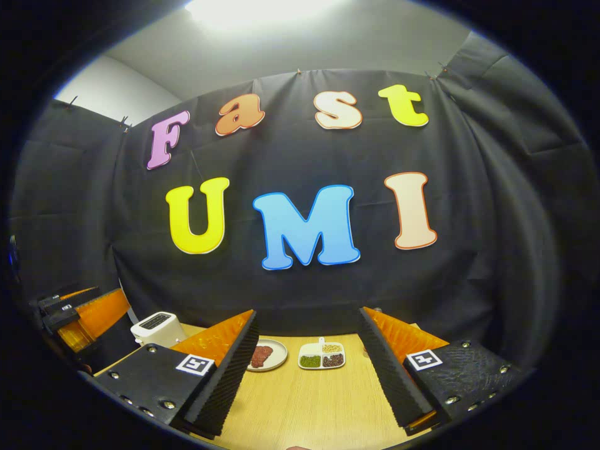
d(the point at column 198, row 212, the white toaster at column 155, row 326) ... 55 cm
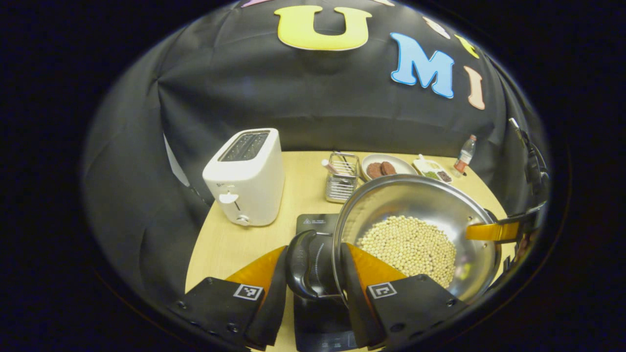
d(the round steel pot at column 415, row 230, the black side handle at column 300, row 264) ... 19 cm
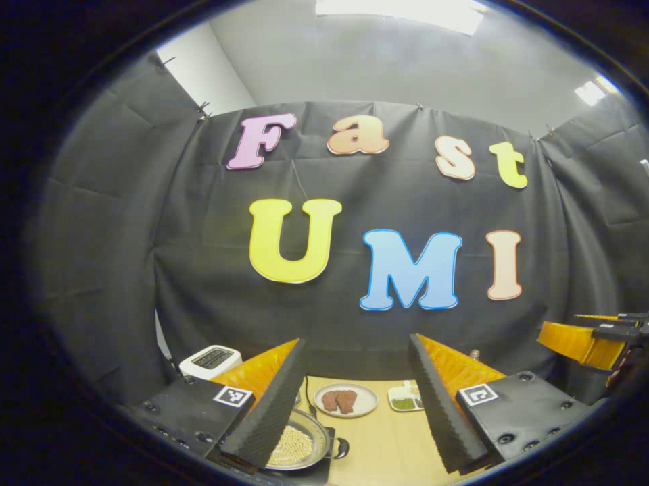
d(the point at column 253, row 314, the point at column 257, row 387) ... 75 cm
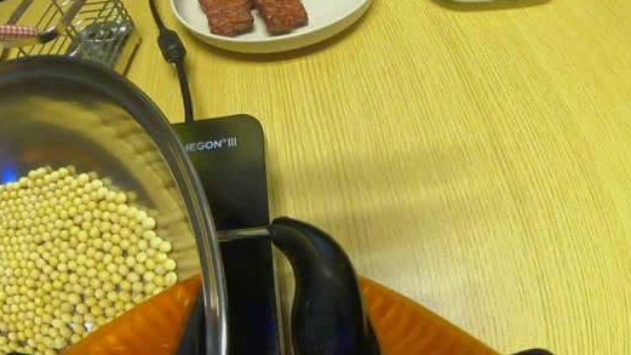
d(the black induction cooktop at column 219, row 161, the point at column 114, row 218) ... 8 cm
